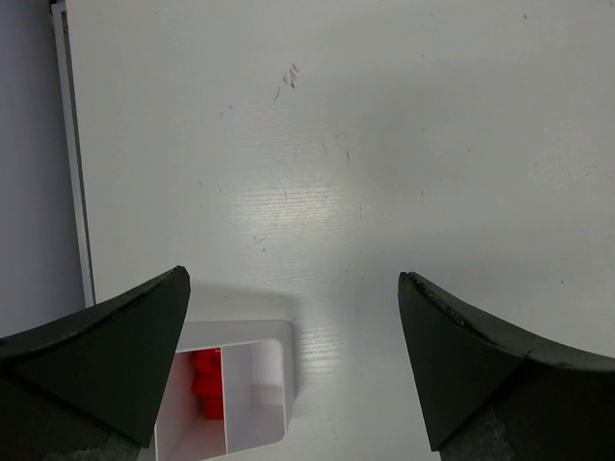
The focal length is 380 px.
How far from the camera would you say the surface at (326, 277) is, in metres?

around 0.402 m

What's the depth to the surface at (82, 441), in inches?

around 3.2 in

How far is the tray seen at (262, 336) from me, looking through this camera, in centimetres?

around 34.1 cm

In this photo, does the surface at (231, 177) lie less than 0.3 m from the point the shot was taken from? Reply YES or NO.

NO

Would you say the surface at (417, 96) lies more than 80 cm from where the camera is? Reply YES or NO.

NO

